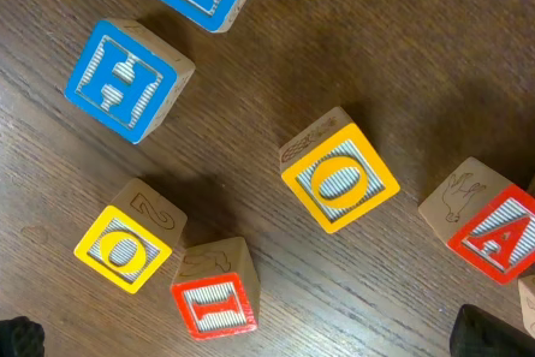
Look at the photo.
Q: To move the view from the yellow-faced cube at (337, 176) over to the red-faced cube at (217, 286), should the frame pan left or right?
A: left
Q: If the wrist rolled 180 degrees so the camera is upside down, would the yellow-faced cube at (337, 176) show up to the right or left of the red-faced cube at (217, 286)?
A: left
